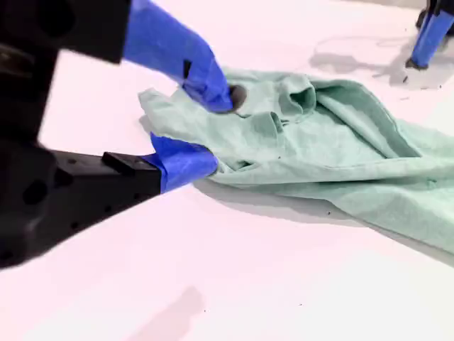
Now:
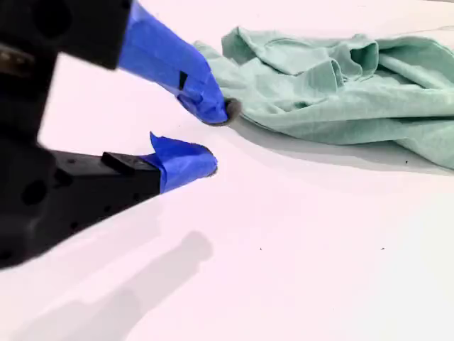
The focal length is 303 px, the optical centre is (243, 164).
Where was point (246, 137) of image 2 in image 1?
[198, 188]
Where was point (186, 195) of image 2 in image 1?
[143, 258]
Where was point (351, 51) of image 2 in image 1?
[291, 95]
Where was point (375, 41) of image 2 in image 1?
[311, 85]
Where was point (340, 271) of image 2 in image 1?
[266, 328]
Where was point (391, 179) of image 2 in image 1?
[316, 231]
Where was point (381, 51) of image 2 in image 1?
[318, 90]
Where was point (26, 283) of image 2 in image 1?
out of view
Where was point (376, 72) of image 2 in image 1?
[316, 108]
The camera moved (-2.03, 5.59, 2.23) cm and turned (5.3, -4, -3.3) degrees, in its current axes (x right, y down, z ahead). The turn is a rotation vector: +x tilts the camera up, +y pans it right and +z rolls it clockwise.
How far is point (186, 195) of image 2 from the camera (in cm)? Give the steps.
Match in image 1: (143, 258)
Lens distortion: too large to triangulate
Depth ≈ 15.2 cm
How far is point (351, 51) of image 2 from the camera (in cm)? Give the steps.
Match in image 1: (291, 95)
Lens distortion: too large to triangulate
Depth ≈ 24.0 cm
